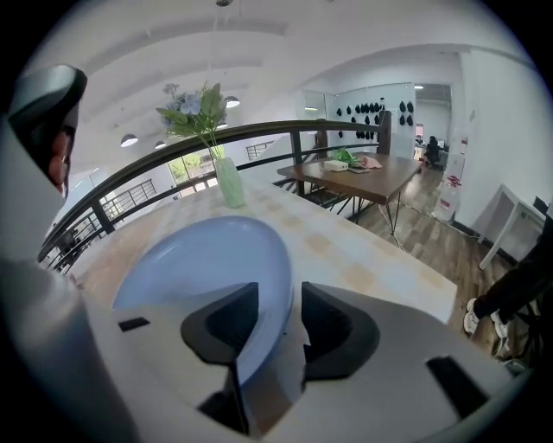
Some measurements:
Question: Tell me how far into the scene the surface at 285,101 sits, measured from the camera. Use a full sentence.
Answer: From the viewpoint of this photo, the surface at 285,101 is 2.931 m away.

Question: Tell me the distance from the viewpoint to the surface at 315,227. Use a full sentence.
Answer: The z-distance from the camera to the surface at 315,227 is 0.218 m.

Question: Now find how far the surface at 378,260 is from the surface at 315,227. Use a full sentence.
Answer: The vector from the surface at 315,227 to the surface at 378,260 has a length of 0.109 m.

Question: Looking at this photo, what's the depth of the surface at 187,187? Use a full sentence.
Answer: The surface at 187,187 lies at roughly 0.677 m from the camera.

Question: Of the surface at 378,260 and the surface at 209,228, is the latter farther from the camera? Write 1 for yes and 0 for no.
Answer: 1

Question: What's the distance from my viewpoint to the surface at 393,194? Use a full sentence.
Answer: Measured from the camera, the surface at 393,194 is 0.332 m away.

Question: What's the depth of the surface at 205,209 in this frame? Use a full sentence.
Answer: Measured from the camera, the surface at 205,209 is 0.363 m away.

